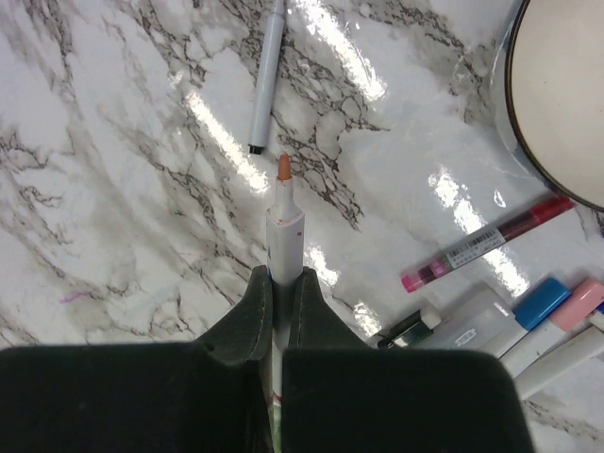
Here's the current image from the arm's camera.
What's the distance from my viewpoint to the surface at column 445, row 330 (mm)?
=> That's 214 mm.
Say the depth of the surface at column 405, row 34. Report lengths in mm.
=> The surface at column 405, row 34 sits about 185 mm away.
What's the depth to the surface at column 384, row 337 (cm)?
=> Approximately 23.2 cm.
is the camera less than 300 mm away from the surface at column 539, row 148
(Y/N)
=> Y
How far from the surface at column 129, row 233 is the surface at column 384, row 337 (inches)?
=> About 7.2 in.
